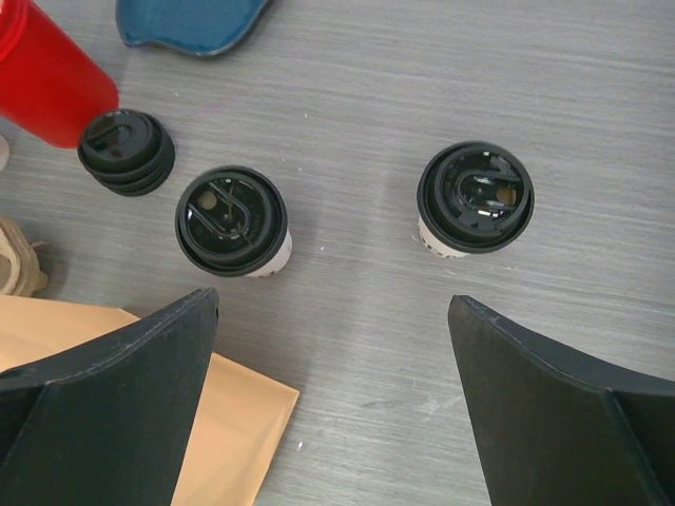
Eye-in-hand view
does pixel [634, 273] sit further than 30 centimeters away from the lens
A) No
B) Yes
B)
does pixel [358, 454] sit further than 20 centimeters away from the lens
A) Yes
B) No
A)
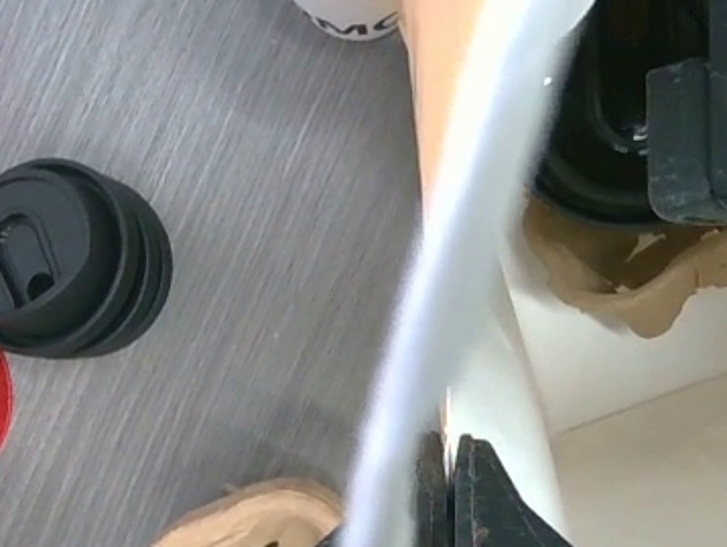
does pixel [165, 236] sit further than 31 centimeters away from the lens
A) Yes
B) No
A)
does pixel [340, 283] sit further than 20 centimeters away from the lens
A) Yes
B) No
A)
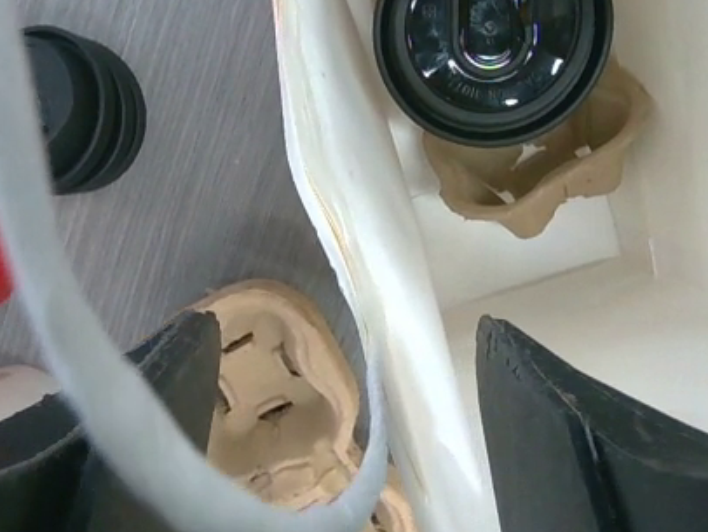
does pixel [640, 508] sit further than 3 centimeters away from the lens
A) Yes
B) No
A)
does pixel [553, 112] sit further than 40 centimeters away from the lens
A) Yes
B) No
B)
